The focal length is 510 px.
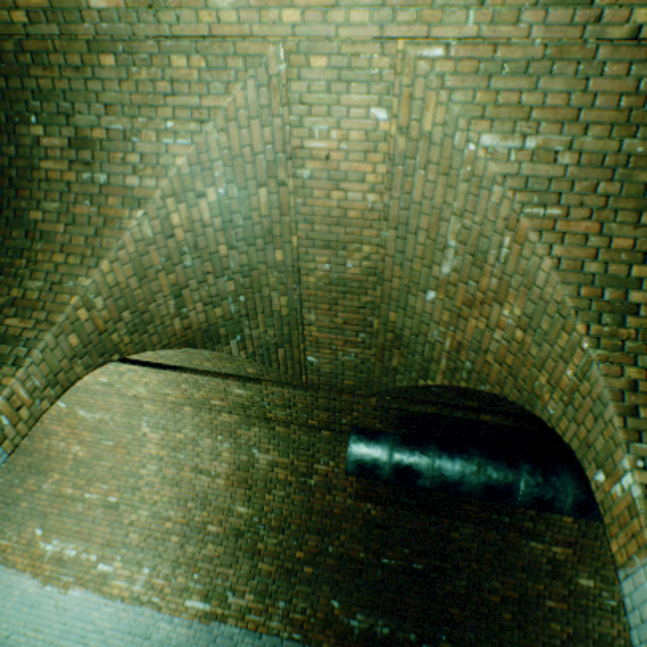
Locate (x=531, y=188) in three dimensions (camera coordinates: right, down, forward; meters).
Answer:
(1.51, -0.98, 3.91)

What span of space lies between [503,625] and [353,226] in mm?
5964

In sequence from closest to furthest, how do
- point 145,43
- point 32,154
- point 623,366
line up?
point 623,366
point 145,43
point 32,154

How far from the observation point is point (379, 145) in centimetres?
428

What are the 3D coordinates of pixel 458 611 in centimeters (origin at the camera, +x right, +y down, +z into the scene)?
(189, 409, 714)

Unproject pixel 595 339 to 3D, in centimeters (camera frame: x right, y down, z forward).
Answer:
(192, 13, 378)

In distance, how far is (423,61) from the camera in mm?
3758

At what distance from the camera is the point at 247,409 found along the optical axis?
7290 mm

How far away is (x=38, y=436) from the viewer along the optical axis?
846 cm

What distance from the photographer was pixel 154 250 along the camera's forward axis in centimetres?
468

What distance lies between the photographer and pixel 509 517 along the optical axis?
732 centimetres

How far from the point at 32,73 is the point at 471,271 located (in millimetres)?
4132

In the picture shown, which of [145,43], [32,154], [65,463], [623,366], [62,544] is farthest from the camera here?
[65,463]

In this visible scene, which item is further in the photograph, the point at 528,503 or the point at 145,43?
the point at 528,503

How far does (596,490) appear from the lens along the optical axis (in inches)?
147

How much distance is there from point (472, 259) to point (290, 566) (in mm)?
5522

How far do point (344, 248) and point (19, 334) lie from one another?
3048 mm

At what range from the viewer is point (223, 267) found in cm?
519

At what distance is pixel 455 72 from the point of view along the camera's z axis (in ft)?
12.3

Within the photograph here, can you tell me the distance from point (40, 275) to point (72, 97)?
1.55 m

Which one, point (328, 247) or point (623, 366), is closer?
point (623, 366)

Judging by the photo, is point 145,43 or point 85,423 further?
point 85,423

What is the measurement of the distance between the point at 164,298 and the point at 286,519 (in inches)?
174
